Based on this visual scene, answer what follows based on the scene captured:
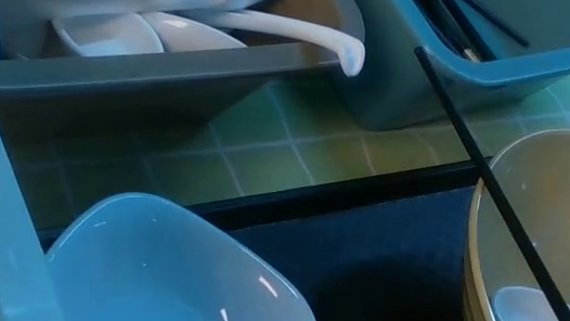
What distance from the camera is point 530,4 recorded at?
0.713 metres

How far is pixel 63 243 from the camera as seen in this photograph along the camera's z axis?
1.329 feet

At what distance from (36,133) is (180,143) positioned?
8.8 centimetres

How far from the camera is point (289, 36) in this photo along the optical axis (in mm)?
472

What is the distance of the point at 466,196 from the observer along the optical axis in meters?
0.601

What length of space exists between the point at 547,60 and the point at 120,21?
0.807 ft

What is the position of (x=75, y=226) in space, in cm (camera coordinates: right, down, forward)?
(-8.9, 2.8, 41.1)

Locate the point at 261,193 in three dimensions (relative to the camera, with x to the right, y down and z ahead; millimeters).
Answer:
(-12, 17, 513)

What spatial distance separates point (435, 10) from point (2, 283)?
1.620ft

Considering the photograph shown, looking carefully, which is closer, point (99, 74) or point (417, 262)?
point (99, 74)

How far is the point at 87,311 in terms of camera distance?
418 millimetres

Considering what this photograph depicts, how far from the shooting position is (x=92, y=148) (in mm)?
480

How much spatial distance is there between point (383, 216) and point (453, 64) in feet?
0.308

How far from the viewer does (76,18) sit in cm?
44.6

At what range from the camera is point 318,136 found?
1.876 feet

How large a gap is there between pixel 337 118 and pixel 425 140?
6.4cm

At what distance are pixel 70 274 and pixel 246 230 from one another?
0.111 meters

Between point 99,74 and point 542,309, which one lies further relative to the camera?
point 542,309

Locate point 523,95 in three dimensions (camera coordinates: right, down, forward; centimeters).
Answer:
(16.1, -4.3, 68.8)

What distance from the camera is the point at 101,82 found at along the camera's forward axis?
380 millimetres
